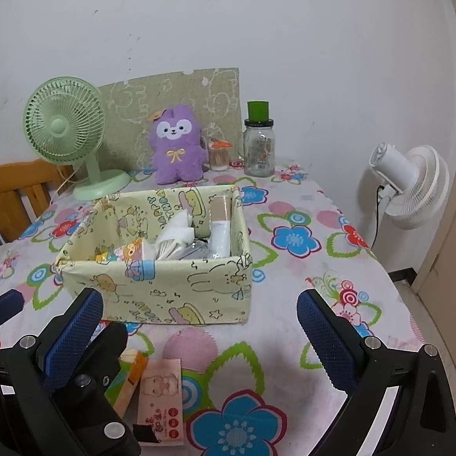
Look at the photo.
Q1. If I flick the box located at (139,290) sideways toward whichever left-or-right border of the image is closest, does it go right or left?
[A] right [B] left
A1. B

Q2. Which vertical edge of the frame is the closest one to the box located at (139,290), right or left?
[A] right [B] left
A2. B

